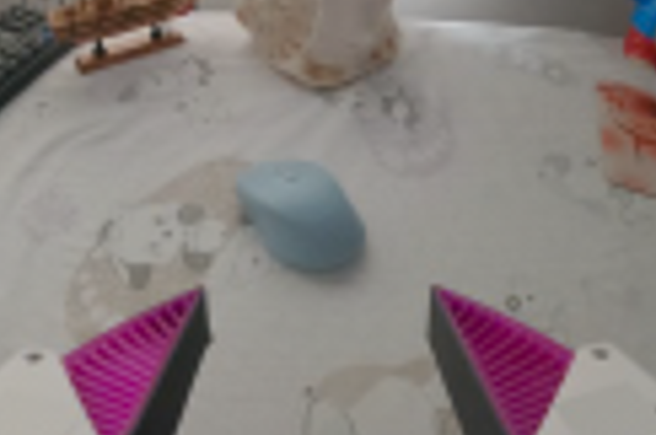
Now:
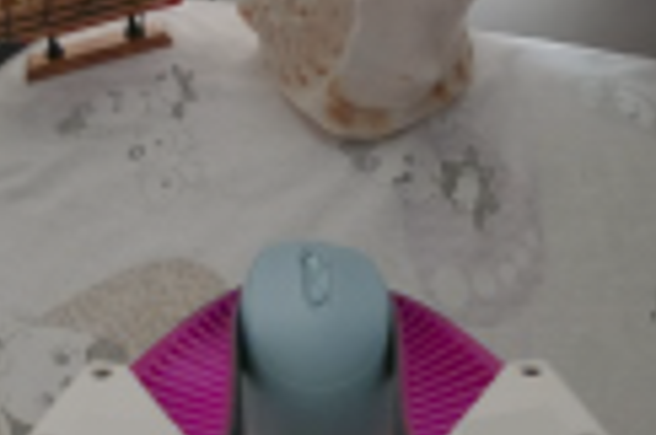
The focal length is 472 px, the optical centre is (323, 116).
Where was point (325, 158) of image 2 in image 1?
[306, 99]
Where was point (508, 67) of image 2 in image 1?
[425, 40]
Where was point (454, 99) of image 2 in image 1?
[387, 61]
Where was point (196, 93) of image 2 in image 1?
[212, 70]
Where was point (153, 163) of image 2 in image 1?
[195, 111]
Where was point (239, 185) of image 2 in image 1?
[255, 117]
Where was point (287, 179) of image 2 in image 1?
[285, 112]
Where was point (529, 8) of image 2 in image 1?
[449, 2]
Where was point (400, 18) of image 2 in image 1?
[346, 7]
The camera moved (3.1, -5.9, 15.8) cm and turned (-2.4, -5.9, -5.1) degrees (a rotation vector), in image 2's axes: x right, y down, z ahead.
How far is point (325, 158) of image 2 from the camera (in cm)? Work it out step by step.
In image 1: (306, 99)
Lens distortion: small
With the camera's turn undone = (306, 99) rotated by (2.4, 5.9, 5.1) degrees = (357, 80)
Parallax in y = 80 - 158 = -78 px
Pixels from centre = 80 - 116 = -36 px
Depth = (focal length * move down - pixels from centre * move ahead) / parallax = (472 * (-5.9) - (-36) * 15.8) / (-78) = (-2784.8 - (-568.8)) / (-78) = -2216 / (-78) = 28.4 cm
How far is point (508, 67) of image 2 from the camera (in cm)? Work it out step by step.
In image 1: (425, 40)
Lens distortion: too large to triangulate
Depth by eye ~ 39.2 cm
